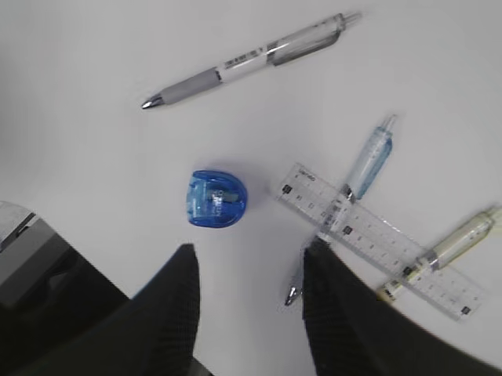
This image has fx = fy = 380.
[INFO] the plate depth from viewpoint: not in the image
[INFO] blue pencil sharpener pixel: (217, 200)
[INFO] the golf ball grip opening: no golf ball visible
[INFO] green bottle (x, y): not visible
